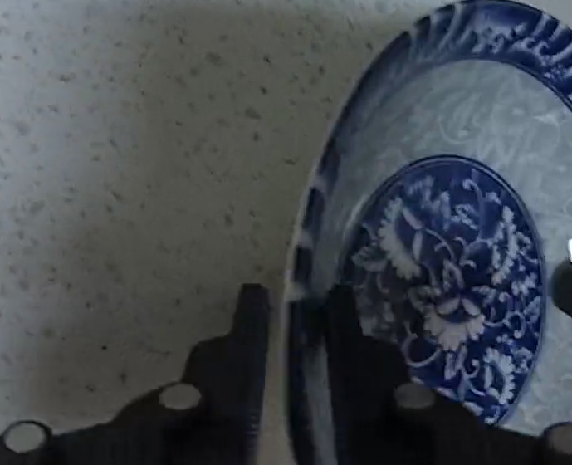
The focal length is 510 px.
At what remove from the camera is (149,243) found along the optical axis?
0.376 feet

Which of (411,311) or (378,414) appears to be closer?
(378,414)

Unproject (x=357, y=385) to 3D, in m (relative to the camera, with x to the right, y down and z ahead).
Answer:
(0.012, 0.028, 0.087)

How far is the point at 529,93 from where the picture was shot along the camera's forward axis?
0.165m

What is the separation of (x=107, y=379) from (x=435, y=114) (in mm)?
122

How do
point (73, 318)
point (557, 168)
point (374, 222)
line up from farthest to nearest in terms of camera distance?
point (557, 168) → point (374, 222) → point (73, 318)

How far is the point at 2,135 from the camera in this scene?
0.101m

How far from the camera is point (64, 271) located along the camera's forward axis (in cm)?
10.6

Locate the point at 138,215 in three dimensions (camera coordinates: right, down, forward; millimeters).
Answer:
(-34, -3, 114)

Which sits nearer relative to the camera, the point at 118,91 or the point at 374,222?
the point at 118,91

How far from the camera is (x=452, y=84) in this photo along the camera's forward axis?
5.94 inches

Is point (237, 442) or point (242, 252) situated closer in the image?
point (237, 442)

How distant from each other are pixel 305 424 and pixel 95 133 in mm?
80

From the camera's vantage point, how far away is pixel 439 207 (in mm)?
157

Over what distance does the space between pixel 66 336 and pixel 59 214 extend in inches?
1.09

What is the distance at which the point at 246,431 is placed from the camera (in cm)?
7.8

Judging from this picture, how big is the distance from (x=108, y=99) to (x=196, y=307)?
0.176 feet

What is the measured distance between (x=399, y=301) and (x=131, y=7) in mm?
110

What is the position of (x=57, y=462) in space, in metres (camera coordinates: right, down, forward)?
(-0.036, 0.038, 0.070)

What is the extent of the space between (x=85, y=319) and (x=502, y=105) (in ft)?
0.485

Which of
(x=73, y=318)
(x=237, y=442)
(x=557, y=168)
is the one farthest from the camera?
(x=557, y=168)

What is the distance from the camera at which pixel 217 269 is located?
0.401 feet

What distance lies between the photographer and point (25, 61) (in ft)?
0.336
